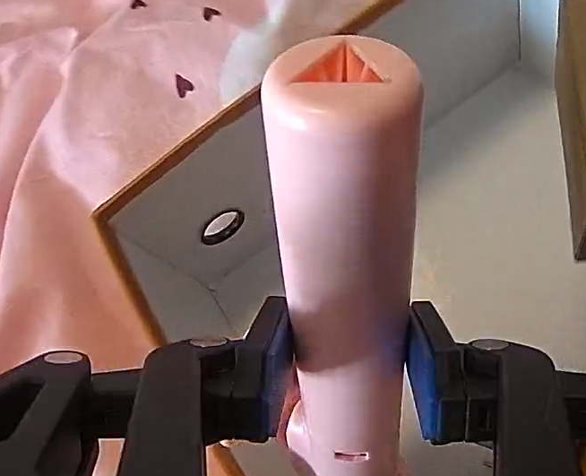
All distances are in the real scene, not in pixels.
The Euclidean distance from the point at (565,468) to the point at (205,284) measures 11 inches.
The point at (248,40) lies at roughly 14 inches from the camera.
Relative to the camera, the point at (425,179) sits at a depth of 13 inches.
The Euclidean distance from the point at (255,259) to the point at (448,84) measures 5 inches.
